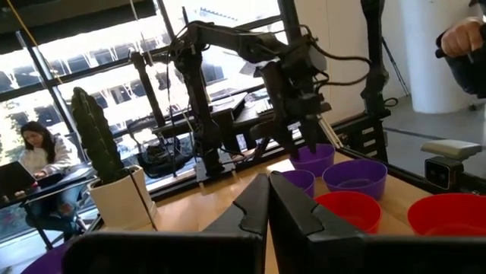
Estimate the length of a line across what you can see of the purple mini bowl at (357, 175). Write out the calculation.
Real span ~ 11.9 cm
Edges: (325, 171), (384, 182)
Span in the image = sqrt((384 - 325)**2 + (182 - 171)**2) = 60 px
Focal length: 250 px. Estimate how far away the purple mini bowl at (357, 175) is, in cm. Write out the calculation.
Depth = focal length * real span / span in the image = 250 * 11.9 / 60 = 49.6 cm
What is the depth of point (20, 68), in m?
2.567
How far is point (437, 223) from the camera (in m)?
0.344
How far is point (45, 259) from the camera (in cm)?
44.4
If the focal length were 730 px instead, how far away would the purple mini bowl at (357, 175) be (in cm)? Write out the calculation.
Depth = focal length * real span / span in the image = 730 * 11.9 / 60 = 144.8 cm
